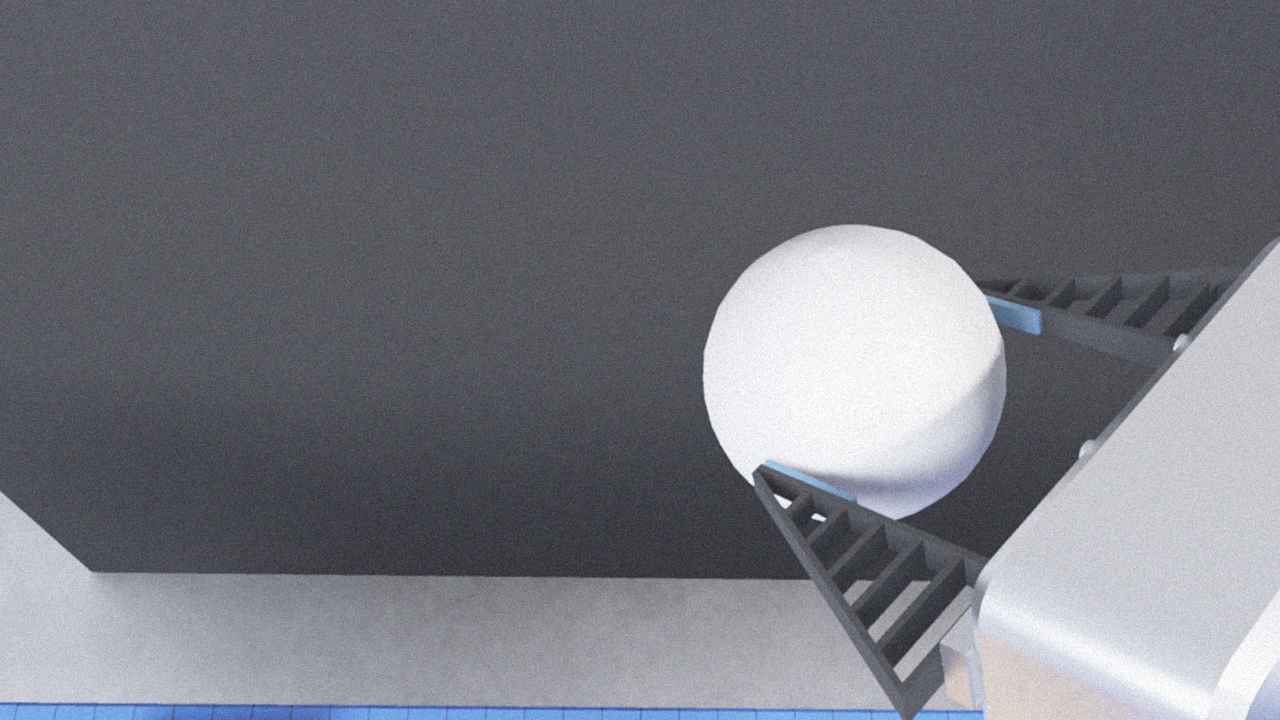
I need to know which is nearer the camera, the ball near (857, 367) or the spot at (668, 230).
the ball near (857, 367)
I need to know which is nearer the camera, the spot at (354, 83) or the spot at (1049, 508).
the spot at (1049, 508)
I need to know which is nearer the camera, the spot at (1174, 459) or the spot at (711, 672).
the spot at (1174, 459)
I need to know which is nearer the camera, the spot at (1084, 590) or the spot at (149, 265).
the spot at (1084, 590)
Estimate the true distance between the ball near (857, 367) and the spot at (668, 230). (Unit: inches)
about 16.9 inches
